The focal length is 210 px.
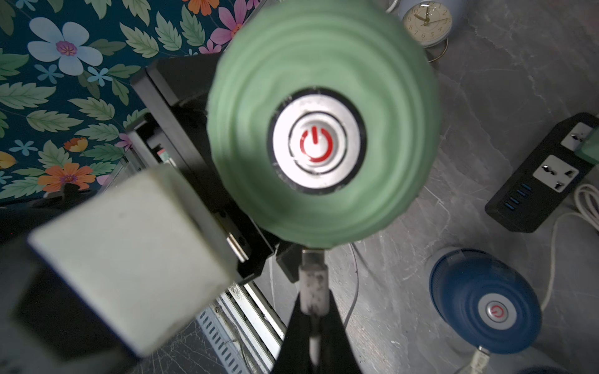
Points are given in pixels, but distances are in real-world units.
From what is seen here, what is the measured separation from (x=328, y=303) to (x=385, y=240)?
288mm

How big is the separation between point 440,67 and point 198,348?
2.121 feet

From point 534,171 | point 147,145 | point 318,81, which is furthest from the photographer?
point 534,171

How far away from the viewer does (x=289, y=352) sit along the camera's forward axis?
62 millimetres

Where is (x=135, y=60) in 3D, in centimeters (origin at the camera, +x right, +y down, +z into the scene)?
(-37.6, -24.5, 45.2)

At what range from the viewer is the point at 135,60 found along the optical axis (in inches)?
17.80

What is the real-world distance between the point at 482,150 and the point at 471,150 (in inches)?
0.56

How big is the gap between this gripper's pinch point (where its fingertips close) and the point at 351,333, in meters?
0.302

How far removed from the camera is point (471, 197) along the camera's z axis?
0.311 m

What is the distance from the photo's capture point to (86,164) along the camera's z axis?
1.659 ft

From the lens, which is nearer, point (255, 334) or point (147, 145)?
point (147, 145)

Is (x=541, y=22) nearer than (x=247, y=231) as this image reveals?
No

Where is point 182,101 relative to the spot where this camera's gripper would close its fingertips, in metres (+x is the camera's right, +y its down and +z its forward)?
(-0.061, -0.086, 0.004)

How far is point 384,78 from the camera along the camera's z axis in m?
0.060

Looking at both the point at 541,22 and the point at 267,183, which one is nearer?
the point at 267,183

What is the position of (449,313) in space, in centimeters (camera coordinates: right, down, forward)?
(14.4, 12.7, 21.6)

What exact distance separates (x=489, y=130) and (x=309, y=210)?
375mm

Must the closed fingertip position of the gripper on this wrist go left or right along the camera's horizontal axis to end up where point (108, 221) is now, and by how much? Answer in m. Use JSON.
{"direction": "left", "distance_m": 0.038}

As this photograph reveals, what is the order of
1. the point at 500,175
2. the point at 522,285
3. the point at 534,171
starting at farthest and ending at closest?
the point at 500,175
the point at 534,171
the point at 522,285

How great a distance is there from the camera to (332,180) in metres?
0.068

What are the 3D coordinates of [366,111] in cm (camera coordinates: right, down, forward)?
(1.7, -2.0, 6.3)

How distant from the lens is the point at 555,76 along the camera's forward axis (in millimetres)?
301

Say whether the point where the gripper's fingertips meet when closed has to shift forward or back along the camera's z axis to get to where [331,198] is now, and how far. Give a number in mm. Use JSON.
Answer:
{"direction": "back", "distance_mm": 24}

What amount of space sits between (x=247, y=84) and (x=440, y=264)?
0.289 m

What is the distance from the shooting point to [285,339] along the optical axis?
6.7cm

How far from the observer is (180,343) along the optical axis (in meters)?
0.417

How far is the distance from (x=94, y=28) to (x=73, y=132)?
0.212 meters
